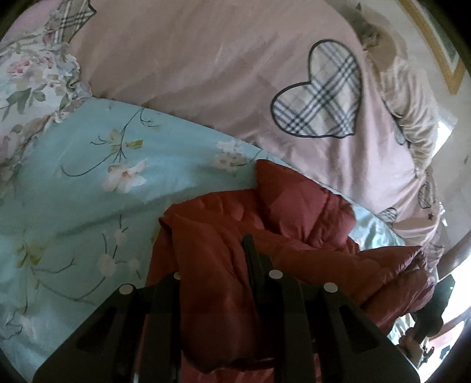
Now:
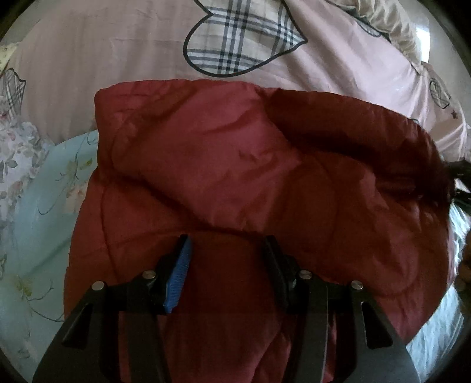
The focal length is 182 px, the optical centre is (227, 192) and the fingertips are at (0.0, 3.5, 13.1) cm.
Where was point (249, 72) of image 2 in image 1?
[304, 137]
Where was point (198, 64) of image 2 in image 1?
[276, 114]
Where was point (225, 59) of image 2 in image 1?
[296, 121]
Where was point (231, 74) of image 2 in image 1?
[292, 133]
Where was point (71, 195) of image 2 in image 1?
[114, 171]
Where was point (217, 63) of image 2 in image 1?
[289, 121]
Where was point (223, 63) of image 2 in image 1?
[292, 123]
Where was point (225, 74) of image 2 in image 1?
[288, 131]
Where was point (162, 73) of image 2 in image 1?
[247, 103]
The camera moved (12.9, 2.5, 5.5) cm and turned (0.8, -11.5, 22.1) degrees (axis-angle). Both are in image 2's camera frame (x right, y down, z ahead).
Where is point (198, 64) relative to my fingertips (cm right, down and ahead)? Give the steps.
Same point in image 1: (276, 114)
Lens distortion: too large to triangulate
Depth ≈ 22.1 cm
Right of the camera ≈ -4.3 cm
Down from the camera ≈ -19.3 cm
Offset = (right, down, depth) - fingertips = (-4.3, -19.3, 22.1) - (0.0, 3.5, 13.1) = (-4.3, -22.8, 9.0) cm
Would closing now pinch that exact spot? no
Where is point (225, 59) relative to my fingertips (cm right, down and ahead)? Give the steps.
Same point in image 1: (296, 121)
Lens distortion: too large to triangulate
Depth ≈ 22.1 cm
Right of the camera ≈ -0.2 cm
Down from the camera ≈ -20.2 cm
Offset = (right, down, depth) - fingertips = (-0.2, -20.2, 22.1) - (0.0, 3.5, 13.1) = (-0.2, -23.7, 9.0) cm
Would closing now pinch that exact spot? no
